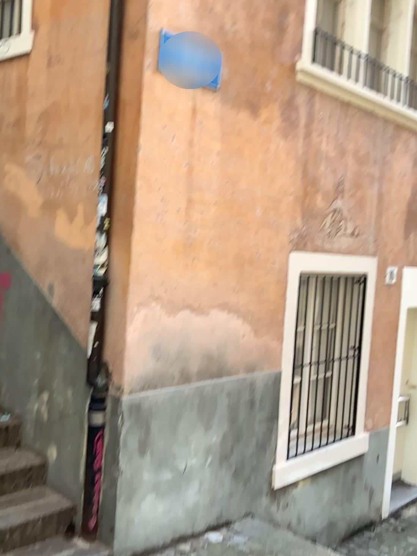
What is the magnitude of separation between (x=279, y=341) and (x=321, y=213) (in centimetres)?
107

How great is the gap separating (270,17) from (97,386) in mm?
2653

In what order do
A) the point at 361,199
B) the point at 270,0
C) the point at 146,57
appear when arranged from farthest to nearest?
the point at 361,199 > the point at 270,0 > the point at 146,57

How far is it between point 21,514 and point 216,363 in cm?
147

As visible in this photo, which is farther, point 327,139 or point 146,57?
point 327,139

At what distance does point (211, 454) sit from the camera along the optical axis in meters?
3.96

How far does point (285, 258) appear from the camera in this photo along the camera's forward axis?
438cm

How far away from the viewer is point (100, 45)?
3551 millimetres

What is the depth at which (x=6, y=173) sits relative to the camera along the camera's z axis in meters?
4.14

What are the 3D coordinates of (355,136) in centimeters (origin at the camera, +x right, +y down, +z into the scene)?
(119, -114, 491)

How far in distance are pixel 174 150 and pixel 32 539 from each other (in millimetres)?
2322

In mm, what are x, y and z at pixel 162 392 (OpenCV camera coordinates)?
(-272, 681, 3607)

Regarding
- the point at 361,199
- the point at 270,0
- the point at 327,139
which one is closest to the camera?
the point at 270,0

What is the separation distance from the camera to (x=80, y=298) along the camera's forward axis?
3576 mm

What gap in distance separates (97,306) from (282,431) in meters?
1.82

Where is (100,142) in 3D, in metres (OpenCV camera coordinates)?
(-0.63, -0.79, 3.51)

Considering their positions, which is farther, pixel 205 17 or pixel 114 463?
pixel 205 17

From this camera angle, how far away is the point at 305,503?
4.94 meters

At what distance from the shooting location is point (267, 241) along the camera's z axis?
4.21 m

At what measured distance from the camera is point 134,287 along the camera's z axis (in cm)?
338

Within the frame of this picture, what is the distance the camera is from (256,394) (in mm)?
4257

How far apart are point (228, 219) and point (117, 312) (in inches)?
39.9

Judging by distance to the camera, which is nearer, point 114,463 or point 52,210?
point 114,463
